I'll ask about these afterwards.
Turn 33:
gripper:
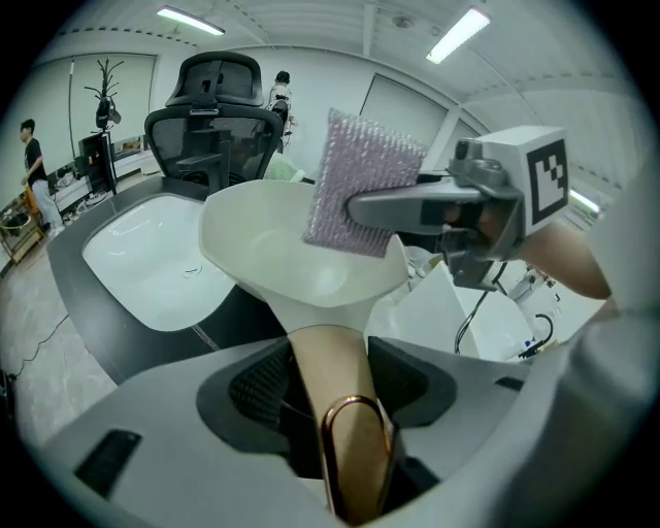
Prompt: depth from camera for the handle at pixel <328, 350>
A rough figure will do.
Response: about 83 millimetres

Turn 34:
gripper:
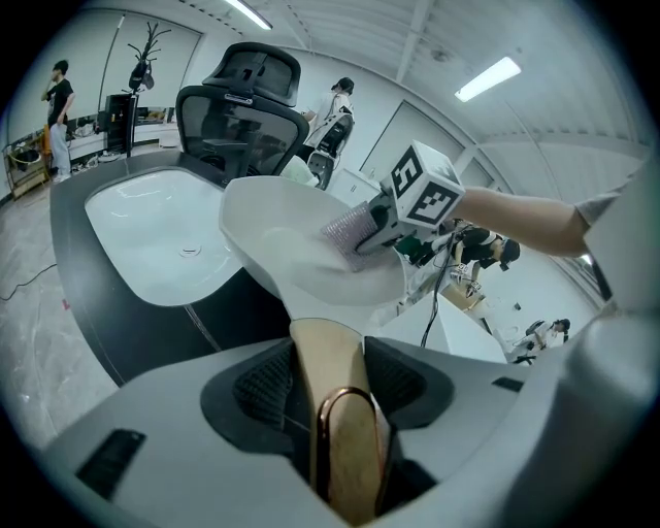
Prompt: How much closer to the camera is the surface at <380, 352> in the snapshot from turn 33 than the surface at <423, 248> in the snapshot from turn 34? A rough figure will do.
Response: 2680 millimetres

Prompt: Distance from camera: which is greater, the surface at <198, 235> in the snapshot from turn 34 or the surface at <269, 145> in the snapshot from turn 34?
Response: the surface at <269, 145> in the snapshot from turn 34

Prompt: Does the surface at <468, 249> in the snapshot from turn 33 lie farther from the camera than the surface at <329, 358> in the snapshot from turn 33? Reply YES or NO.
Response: YES

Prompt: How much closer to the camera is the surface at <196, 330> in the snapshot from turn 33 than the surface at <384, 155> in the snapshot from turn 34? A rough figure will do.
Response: 2540 millimetres

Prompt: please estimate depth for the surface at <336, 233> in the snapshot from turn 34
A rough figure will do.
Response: about 272 millimetres

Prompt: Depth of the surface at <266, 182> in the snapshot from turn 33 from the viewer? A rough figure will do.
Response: about 284 millimetres

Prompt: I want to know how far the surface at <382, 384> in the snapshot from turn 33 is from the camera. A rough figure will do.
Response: about 72 millimetres

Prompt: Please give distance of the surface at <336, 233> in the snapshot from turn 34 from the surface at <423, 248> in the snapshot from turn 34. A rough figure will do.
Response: about 3091 millimetres

